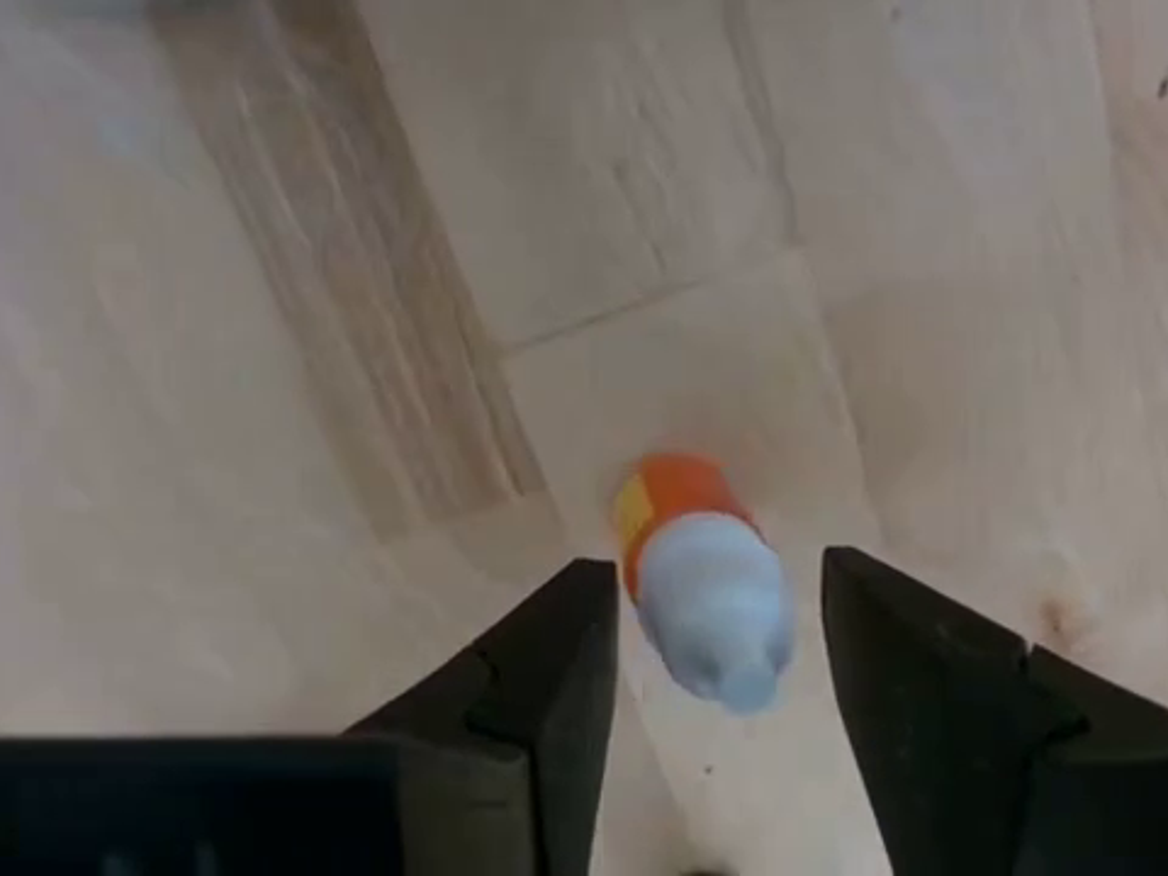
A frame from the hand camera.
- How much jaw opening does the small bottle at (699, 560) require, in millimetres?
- approximately 18 millimetres
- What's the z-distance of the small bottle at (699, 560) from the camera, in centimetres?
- approximately 9.5 centimetres
